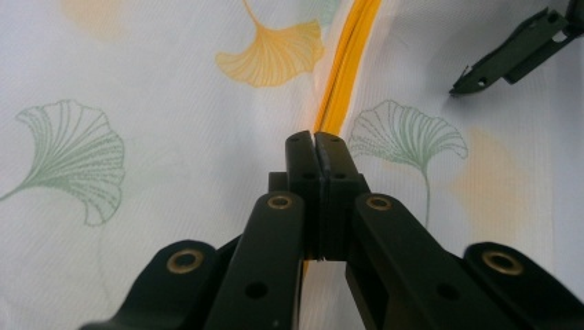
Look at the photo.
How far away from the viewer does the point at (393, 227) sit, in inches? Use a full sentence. The camera is separated from the point at (393, 227) by 2.5 in.
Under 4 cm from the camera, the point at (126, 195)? no
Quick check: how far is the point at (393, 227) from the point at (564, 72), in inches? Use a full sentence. The segment joining the point at (393, 227) and the point at (564, 72) has a length of 5.9 in.
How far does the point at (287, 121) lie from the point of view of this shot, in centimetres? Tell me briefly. The depth of the point at (287, 121) is 12.0 cm.
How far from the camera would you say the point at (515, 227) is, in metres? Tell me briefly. The point at (515, 227) is at a depth of 0.117 m.
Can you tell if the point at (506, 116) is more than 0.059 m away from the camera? yes
